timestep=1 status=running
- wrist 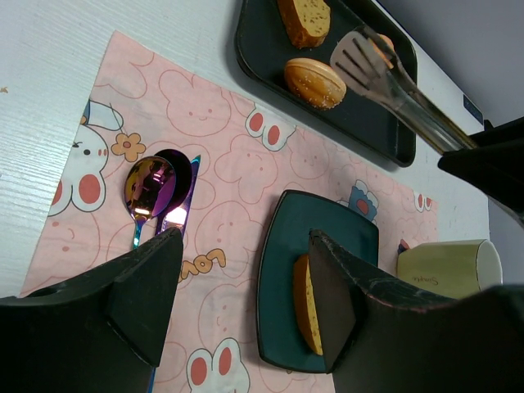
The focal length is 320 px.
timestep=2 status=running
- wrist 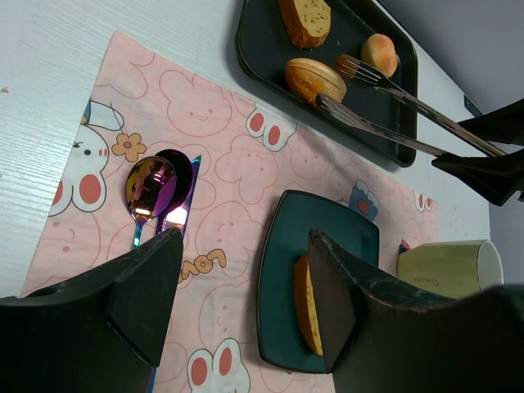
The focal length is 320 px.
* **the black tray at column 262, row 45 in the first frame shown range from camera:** 37.4 cm.
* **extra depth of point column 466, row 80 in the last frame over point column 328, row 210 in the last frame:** 33.6 cm.
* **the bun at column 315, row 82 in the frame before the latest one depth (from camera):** 35.2 cm.
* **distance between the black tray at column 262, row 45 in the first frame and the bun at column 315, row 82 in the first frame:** 8.0 cm.
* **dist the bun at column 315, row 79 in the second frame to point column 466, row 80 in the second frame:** 55.4 cm.
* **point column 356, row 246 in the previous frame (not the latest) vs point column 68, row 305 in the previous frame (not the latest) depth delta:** 33.5 cm.
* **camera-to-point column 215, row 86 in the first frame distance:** 32.8 cm.
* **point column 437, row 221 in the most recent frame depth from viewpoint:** 56.5 cm.
